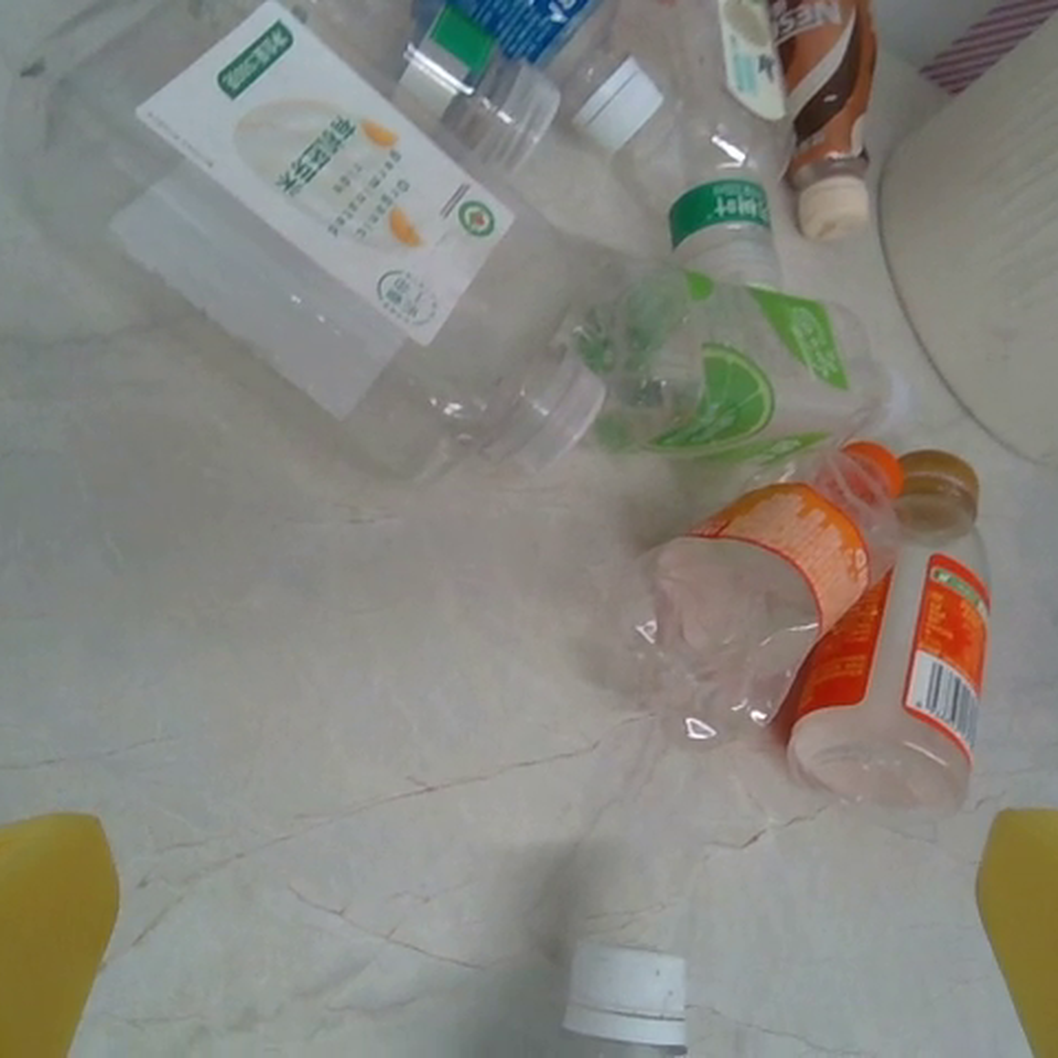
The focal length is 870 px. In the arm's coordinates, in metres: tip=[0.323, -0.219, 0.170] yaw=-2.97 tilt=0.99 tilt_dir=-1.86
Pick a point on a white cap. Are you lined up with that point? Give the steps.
White cap: pixel (624, 992)
Where the gripper would land if lowered straight down: (199, 877)
Gap right in the picture ≈ 0.095 m
Gap up in the picture ≈ -0.028 m
Picture right, in the arm's axes = (cos(yaw), sin(yaw)) = (cos(-2.97), sin(-2.97)) = (-0.985, -0.171)
Picture up, in the arm's axes = (-sin(yaw), cos(yaw)) = (0.171, -0.985)
Move = gap right * picture right + gap up * picture up = 0.095 * (-0.985, -0.171) + (-0.028) * (0.171, -0.985) = (-0.098, 0.011) m
Target = tip + move = (0.323, -0.219) + (-0.098, 0.011) = (0.225, -0.208) m
Length of the move = sqrt((-0.098)^2 + 0.011^2) = 0.099 m
Lined up (within 0.02 m)? 0.099 >= 0.02, so no
